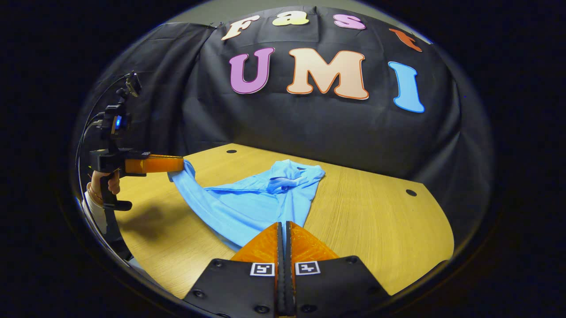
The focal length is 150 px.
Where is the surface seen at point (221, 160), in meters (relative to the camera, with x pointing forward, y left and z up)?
(0.577, 0.271, 0.009)

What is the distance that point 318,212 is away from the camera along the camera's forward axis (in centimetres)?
29.4

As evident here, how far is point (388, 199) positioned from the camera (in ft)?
1.079

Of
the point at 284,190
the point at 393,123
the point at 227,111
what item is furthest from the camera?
the point at 227,111

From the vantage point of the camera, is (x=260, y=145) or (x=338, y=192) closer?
(x=338, y=192)

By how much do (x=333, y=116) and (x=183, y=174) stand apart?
22.65 inches

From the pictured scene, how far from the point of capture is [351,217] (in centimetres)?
27.4

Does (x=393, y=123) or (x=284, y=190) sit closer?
(x=284, y=190)

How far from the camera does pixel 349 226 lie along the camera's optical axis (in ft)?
0.800

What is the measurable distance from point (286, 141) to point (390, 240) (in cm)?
61.4

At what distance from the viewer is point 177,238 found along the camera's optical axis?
17.1cm

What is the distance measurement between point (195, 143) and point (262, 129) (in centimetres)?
52.6

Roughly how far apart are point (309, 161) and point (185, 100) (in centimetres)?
92.5

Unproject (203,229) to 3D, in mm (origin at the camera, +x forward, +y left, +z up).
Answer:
(215, 155, -146)

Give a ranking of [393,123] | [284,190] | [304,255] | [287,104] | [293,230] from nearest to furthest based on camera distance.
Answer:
[304,255]
[293,230]
[284,190]
[393,123]
[287,104]

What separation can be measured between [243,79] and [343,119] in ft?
1.787

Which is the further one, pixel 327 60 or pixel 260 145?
pixel 260 145

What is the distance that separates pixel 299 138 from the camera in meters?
0.649

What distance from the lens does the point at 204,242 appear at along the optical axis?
183 millimetres

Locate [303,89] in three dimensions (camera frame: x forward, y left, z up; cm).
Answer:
(54.6, -8.9, 36.8)

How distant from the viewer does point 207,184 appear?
38.5cm

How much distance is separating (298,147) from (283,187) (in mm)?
355

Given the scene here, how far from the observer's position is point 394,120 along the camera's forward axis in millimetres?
440
